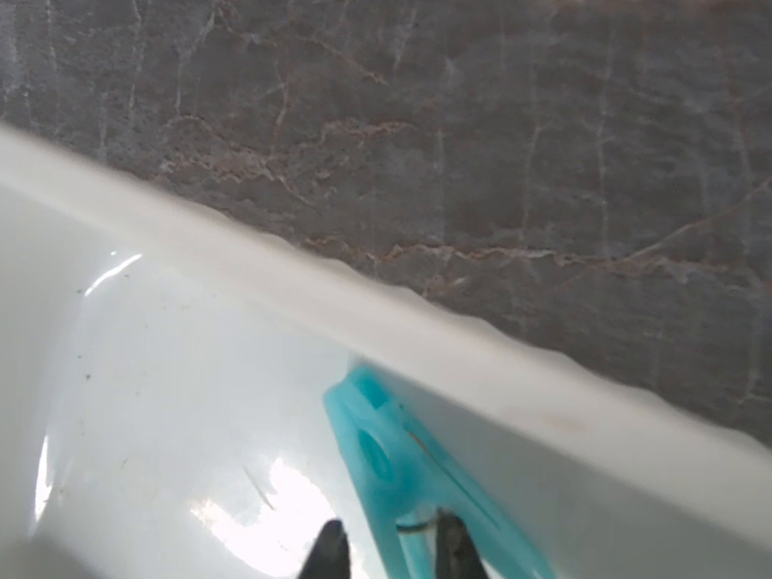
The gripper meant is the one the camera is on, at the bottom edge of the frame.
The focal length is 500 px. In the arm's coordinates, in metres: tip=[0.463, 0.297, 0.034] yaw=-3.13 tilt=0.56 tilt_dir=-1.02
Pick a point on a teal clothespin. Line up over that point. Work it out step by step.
Teal clothespin: pixel (377, 453)
Where the gripper would land: (393, 538)
Error right in the image ~ -0.003 m
Error up in the image ~ 0.016 m
Image right, in the arm's axes = (cos(yaw), sin(yaw)) = (cos(-3.13), sin(-3.13)) = (-1.000, -0.012)
Image up, in the arm's axes = (-sin(yaw), cos(yaw)) = (0.012, -1.000)
Move = error right * image right + error up * image up = -0.003 * (-1.000, -0.012) + 0.016 * (0.012, -1.000) = (0.003, -0.016) m
Target = tip + move = (0.463, 0.297) + (0.003, -0.016) = (0.466, 0.281) m
Length of the move = sqrt(0.003**2 + (-0.016)**2) = 0.016 m
Lined up already (within 0.02 m)? 0.016 < 0.02, so yes
